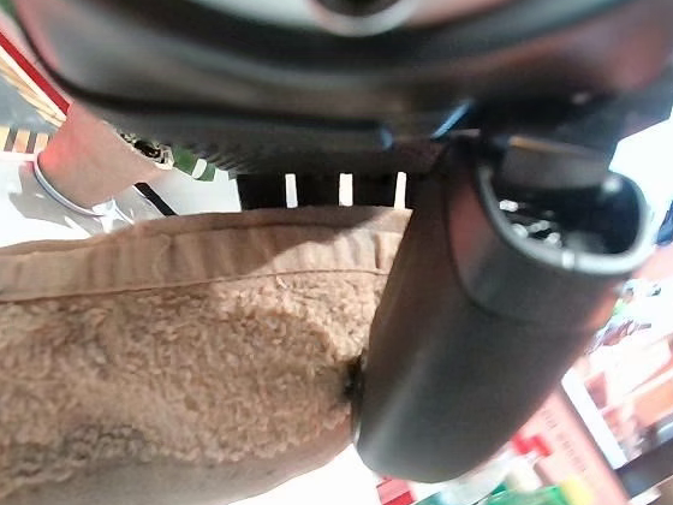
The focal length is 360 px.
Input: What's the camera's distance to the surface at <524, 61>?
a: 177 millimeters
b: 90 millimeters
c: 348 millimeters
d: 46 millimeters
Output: d
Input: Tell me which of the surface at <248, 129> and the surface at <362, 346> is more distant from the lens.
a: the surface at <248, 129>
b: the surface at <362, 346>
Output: b
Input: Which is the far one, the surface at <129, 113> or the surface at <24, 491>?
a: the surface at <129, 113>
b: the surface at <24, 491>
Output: b
